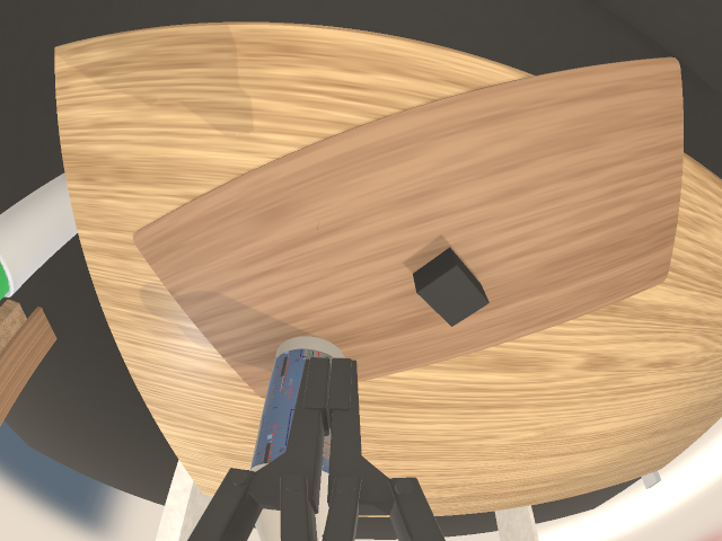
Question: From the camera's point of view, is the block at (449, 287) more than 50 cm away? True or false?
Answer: False.

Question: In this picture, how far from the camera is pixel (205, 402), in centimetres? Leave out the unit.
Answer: 36.5

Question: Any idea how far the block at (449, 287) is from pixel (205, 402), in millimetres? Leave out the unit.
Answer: 320

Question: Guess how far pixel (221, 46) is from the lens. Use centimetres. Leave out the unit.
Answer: 16.3

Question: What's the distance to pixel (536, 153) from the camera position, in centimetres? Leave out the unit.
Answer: 19.7

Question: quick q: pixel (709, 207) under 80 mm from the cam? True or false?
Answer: False.

